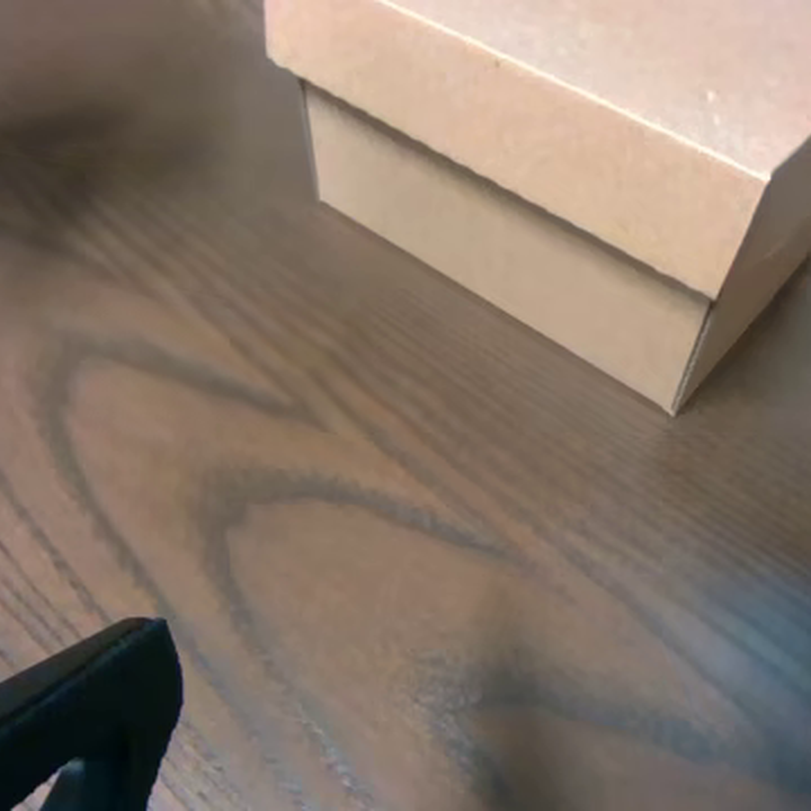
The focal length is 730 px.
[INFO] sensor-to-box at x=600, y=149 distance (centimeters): 21.3
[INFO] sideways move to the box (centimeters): right 2.5
